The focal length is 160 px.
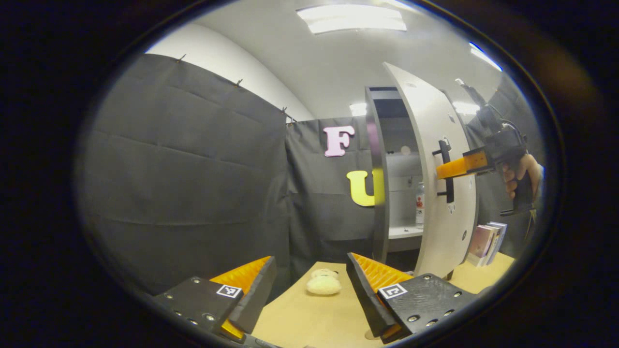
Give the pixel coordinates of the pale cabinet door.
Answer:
(435, 144)

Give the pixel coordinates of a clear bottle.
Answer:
(420, 205)

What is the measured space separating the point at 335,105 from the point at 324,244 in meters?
4.238

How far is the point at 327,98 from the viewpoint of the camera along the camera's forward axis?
12.509 feet

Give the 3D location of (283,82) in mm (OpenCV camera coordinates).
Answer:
(-640, -2620, 3200)

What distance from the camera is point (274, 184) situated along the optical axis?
134.4cm

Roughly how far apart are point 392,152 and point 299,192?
0.917 meters

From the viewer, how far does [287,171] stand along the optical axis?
1.561 meters

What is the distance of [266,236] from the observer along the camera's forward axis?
1.052 m

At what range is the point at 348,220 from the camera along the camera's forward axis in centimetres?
120.3

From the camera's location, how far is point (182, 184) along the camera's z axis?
2.087 feet

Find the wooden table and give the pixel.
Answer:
[300,319]

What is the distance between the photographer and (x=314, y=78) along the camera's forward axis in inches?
117.92

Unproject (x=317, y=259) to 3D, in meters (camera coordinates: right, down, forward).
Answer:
(0.077, 0.855, 1.173)

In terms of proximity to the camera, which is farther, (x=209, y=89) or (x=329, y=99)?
(x=329, y=99)

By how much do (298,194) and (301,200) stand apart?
0.075 meters

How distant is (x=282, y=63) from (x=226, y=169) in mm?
3144

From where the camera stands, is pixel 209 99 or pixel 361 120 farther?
pixel 361 120

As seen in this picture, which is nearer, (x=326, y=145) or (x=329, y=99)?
(x=326, y=145)

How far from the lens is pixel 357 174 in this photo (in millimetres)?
1397
